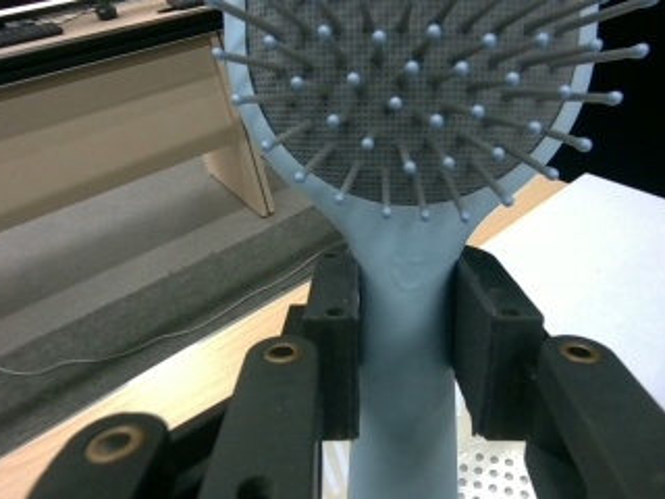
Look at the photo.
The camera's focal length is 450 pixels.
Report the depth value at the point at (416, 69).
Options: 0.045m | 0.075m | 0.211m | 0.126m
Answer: 0.075m
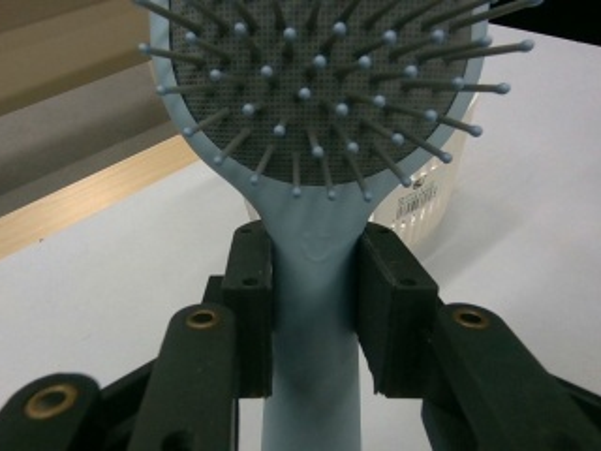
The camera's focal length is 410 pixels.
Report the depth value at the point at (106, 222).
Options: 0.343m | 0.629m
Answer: 0.343m
